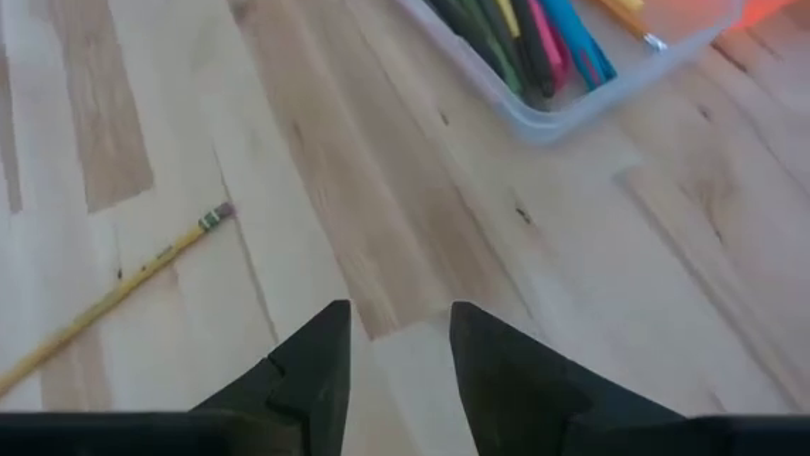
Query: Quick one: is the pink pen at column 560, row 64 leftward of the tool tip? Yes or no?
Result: no
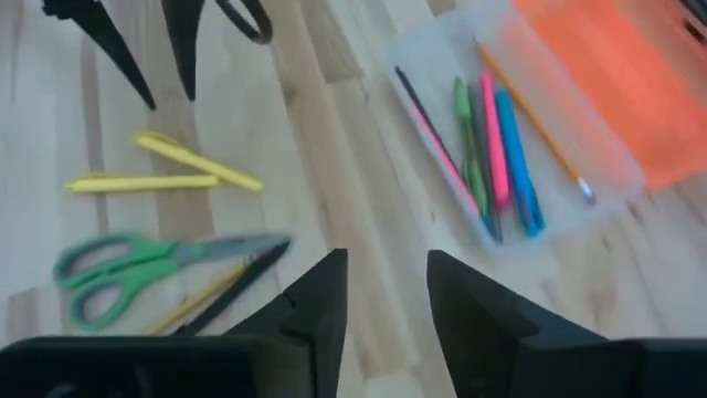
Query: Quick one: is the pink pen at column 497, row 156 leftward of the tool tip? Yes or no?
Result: no
